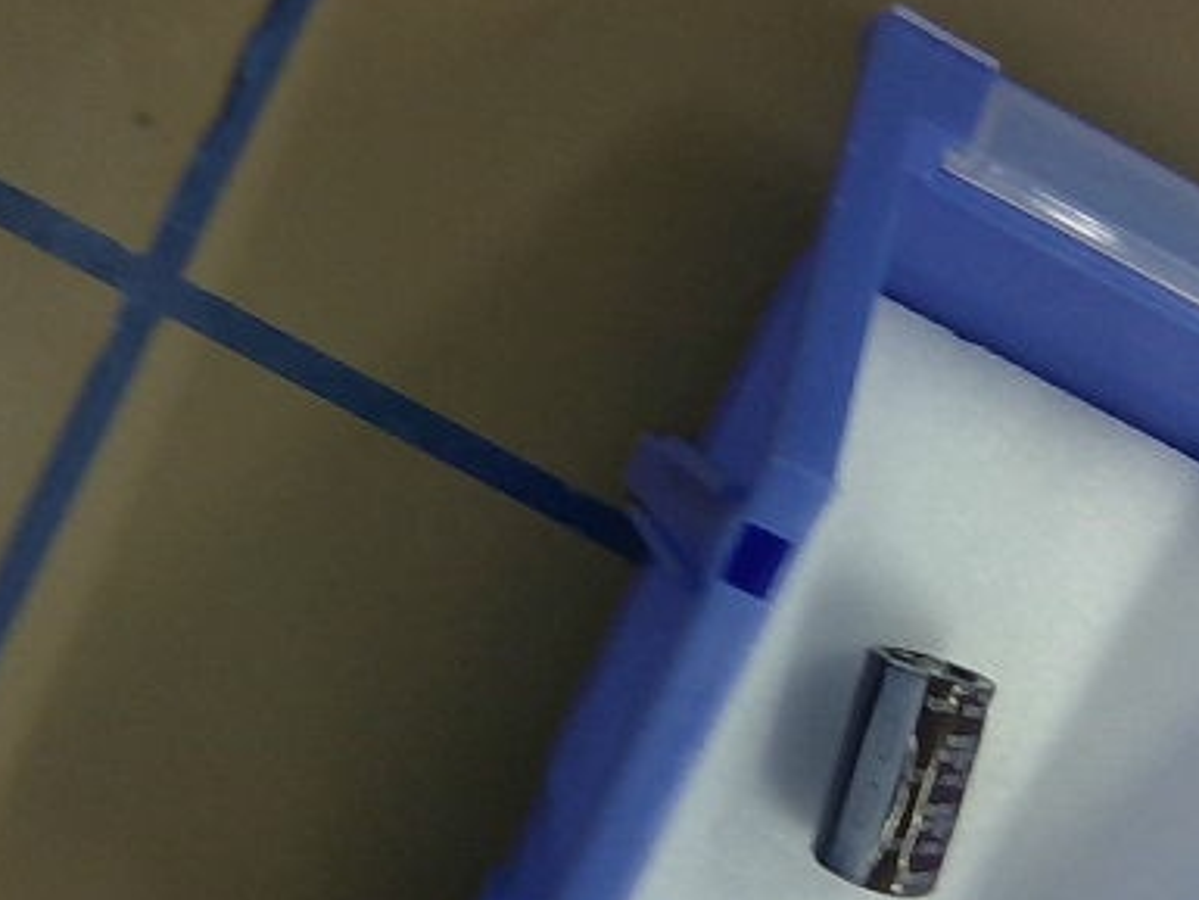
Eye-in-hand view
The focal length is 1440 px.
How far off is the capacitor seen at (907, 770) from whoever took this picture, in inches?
13.5 in, roughly.
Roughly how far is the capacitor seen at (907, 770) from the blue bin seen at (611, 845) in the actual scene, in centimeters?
Roughly 12.1 cm in a straight line.
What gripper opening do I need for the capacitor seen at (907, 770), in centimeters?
Somewhere near 2.9 cm.
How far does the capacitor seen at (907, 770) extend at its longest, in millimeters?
Roughly 58 mm.
